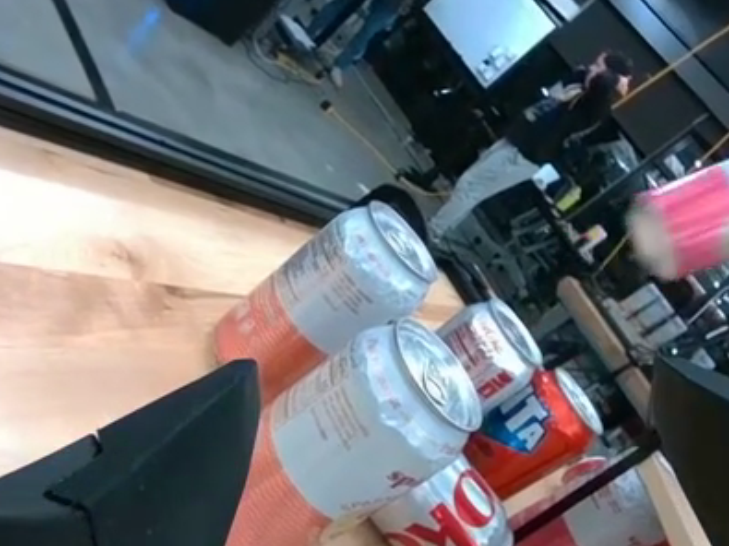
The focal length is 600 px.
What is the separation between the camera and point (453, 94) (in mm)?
3624

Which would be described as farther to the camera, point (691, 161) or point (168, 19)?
point (691, 161)

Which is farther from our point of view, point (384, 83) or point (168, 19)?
point (384, 83)

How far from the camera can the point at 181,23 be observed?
2.68 m

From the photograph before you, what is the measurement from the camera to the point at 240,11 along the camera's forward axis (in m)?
2.81

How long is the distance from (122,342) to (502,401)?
0.23 m

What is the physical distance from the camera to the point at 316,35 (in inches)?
133.77

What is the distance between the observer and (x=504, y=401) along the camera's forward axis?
0.40 m

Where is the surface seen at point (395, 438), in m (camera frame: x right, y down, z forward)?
(0.012, 0.062, 0.224)

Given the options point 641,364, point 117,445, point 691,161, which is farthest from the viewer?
point 691,161

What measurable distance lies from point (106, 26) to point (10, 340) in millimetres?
2229

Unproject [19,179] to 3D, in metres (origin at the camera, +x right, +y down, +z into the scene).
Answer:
(-0.171, -0.046, 0.308)

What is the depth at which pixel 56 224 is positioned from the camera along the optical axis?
308 millimetres

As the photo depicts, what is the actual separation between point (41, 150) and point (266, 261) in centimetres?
16.7

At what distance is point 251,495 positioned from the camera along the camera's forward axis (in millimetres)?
249

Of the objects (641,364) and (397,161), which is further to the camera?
(397,161)

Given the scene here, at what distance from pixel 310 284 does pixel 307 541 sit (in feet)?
0.40

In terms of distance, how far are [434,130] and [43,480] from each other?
12.208 ft

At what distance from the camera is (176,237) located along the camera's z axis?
1.251ft

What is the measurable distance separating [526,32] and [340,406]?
3.64m

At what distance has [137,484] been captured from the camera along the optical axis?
0.07 meters

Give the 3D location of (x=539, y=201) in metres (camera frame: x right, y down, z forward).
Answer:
(1.019, -0.410, 3.410)

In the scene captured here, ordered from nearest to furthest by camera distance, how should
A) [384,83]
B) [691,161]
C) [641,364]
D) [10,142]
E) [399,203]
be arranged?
1. [10,142]
2. [399,203]
3. [641,364]
4. [691,161]
5. [384,83]
